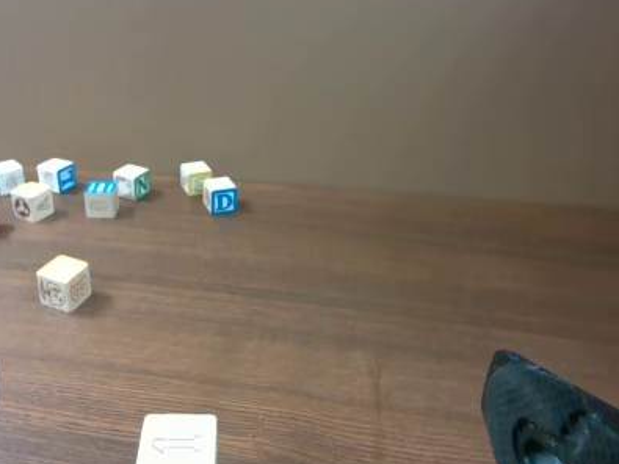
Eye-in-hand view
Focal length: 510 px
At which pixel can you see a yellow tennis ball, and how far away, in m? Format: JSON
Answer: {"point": null, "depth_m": null}
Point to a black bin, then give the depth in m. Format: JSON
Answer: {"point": null, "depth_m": null}
